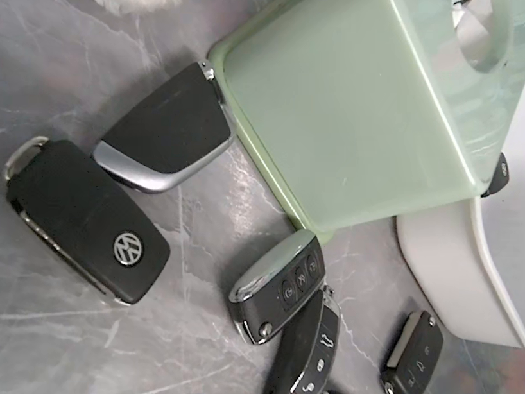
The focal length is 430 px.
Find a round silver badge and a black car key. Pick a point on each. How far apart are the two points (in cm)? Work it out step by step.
Round silver badge: at (127, 245), depth ≈ 16.9 cm
Black car key: at (67, 199), depth ≈ 15.8 cm
Offset across the image ≈ 2.5 cm
Depth offset = 16.9 - 15.8 = 1.1 cm
Straight-line distance = sqrt(offset across the image^2 + depth offset^2) = sqrt(2.5^2 + 1.1^2) = 2.7 cm
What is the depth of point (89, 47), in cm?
18.6
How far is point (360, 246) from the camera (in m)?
0.295
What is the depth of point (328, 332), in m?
0.233
